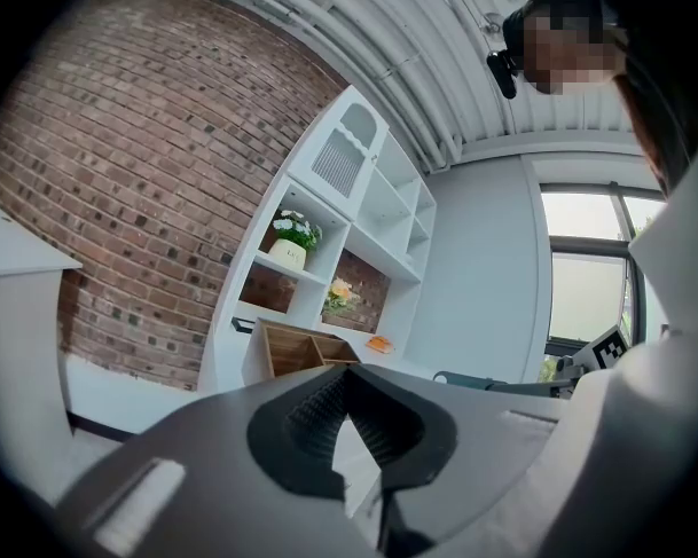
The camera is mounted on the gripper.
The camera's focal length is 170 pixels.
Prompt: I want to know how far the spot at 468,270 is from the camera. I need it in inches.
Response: 45.7 inches

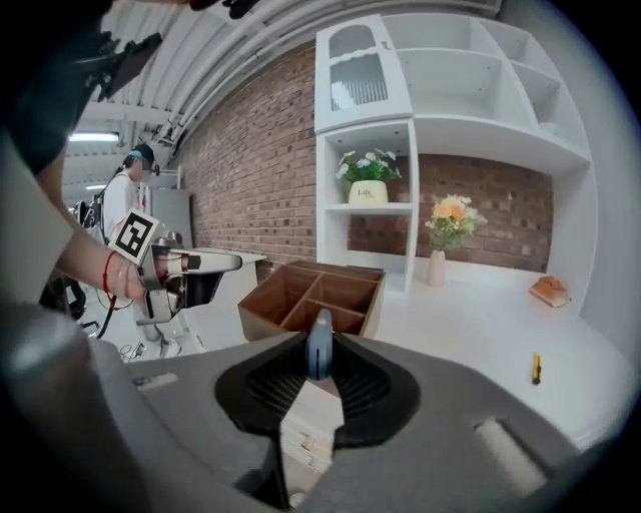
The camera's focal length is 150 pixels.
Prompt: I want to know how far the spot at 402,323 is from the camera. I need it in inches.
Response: 11.2 inches

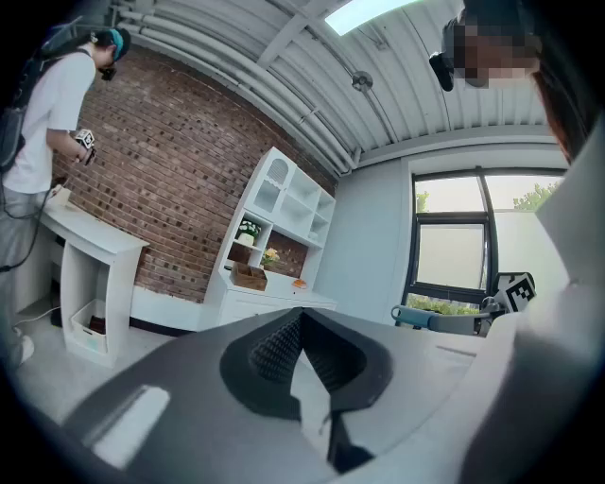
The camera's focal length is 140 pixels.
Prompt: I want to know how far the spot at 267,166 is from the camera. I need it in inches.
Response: 45.0 inches

